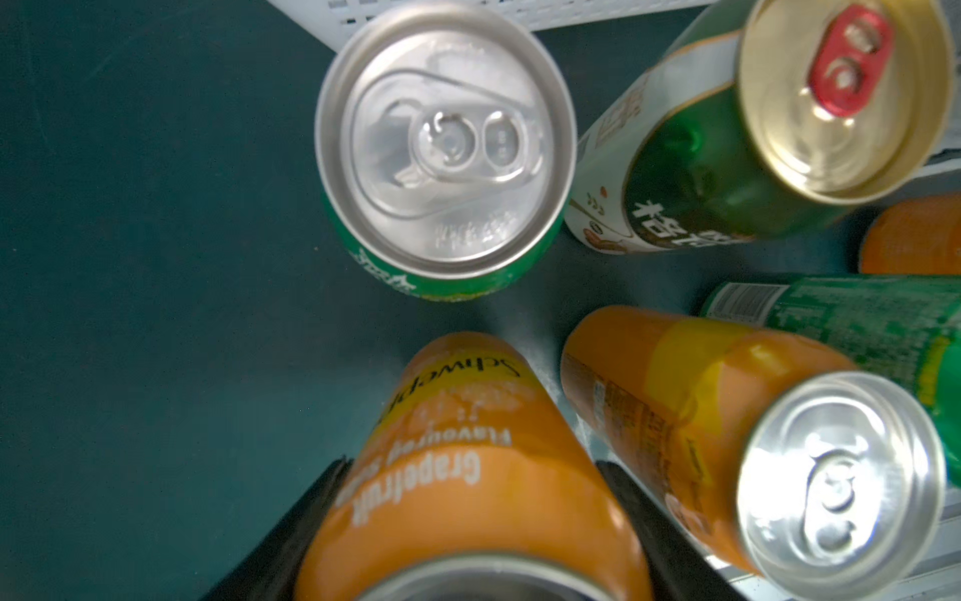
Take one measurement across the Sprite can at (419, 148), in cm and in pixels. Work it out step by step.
Actual size: about 5.4 cm
Opposite edges: (315, 141), (574, 159)
Apparent size = sqrt((574 - 315)^2 + (159 - 141)^2) = 260 px
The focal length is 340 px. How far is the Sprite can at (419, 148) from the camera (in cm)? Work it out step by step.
Depth = focal length * actual size / apparent size = 340 * 5.4 / 260 = 7.1 cm
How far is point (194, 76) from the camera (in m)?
0.170
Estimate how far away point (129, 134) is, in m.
0.169
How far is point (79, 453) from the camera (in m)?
0.174
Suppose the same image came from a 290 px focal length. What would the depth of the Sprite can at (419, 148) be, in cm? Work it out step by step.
Depth = focal length * actual size / apparent size = 290 * 5.4 / 260 = 6.0 cm
